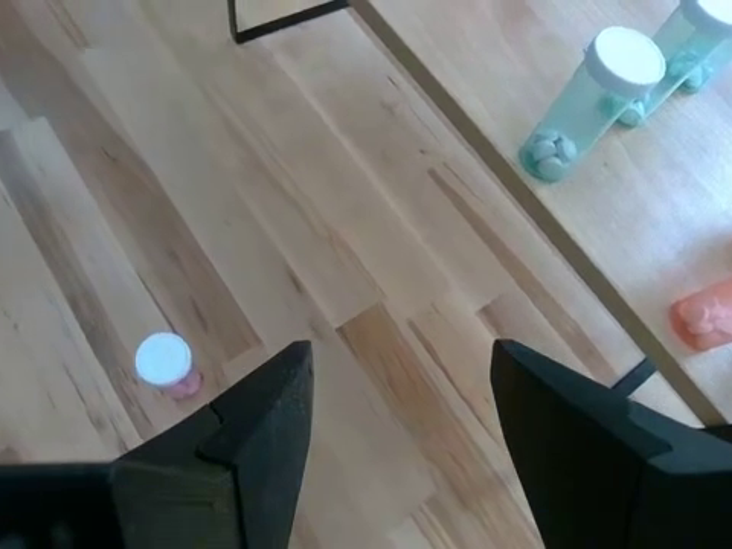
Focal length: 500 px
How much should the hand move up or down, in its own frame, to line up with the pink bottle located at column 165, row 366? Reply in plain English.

I'd say 7.2 cm down.

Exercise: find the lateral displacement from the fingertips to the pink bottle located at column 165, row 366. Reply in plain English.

Looks like 10.9 cm to the left.

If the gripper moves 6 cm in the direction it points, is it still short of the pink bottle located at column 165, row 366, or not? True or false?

True.

